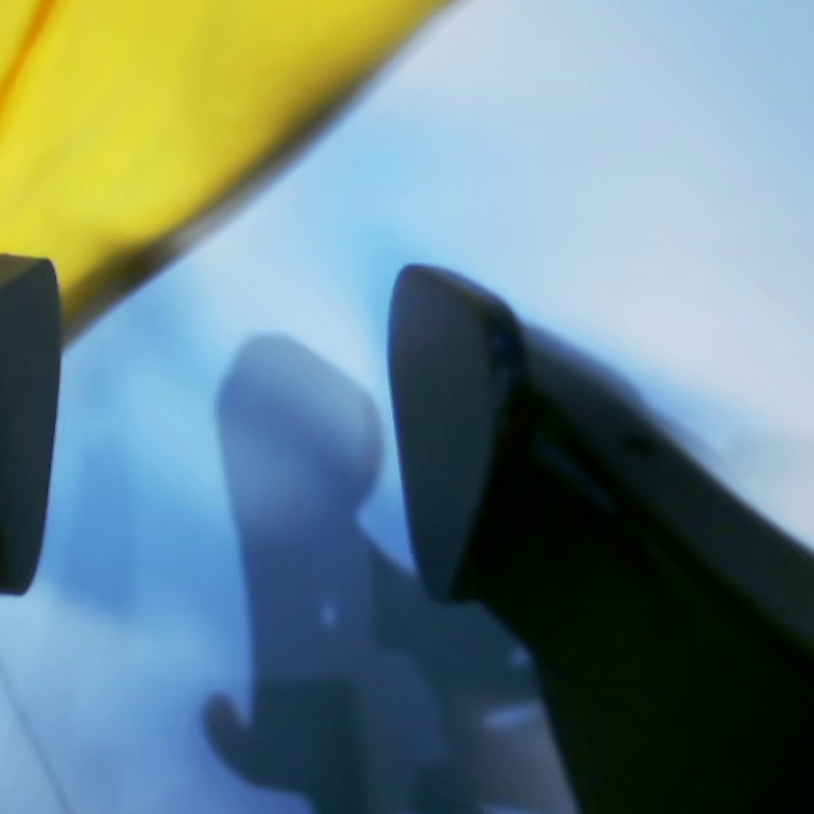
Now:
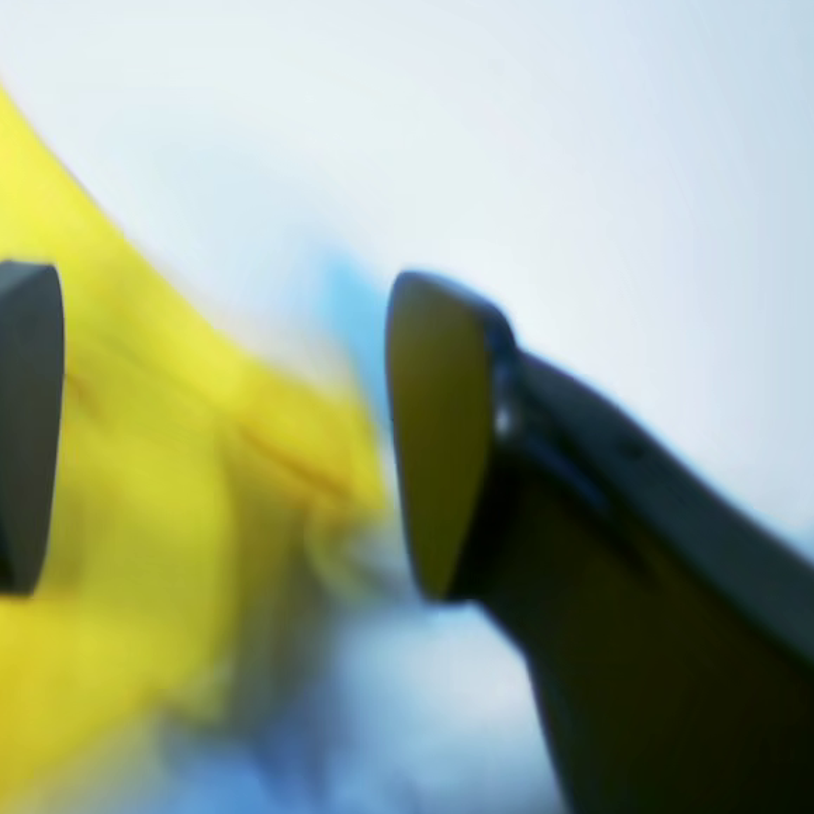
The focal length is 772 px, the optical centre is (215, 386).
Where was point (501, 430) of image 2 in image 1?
on the gripper
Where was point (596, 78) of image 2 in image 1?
out of view
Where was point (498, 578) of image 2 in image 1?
on the gripper
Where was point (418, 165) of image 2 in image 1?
out of view
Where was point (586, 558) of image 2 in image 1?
on the gripper
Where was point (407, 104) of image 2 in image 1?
out of view
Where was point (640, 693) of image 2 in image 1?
on the gripper
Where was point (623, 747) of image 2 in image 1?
on the gripper
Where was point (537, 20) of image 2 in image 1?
out of view
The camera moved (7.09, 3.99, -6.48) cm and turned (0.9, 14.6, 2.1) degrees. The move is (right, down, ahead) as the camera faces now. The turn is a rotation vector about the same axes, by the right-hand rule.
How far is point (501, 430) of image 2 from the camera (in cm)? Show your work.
Match in image 1: it moves with the camera, so can't triangulate
Estimated depth: about 8.0 cm
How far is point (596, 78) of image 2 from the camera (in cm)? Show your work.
Match in image 1: out of view, so can't triangulate
Estimated depth: about 17.1 cm
